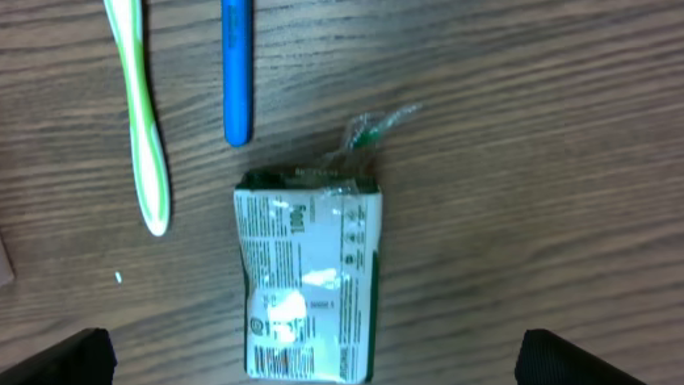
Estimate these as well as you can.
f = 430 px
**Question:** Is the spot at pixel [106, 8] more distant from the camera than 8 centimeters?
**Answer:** Yes

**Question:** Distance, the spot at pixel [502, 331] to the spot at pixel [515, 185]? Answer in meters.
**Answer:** ~0.071 meters

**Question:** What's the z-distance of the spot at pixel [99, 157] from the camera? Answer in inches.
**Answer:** ~7.0 inches

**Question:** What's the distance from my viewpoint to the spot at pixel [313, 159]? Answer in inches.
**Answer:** ~7.1 inches

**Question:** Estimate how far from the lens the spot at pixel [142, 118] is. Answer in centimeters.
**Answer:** ~16.7 centimeters

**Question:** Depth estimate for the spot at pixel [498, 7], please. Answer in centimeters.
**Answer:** ~16.9 centimeters

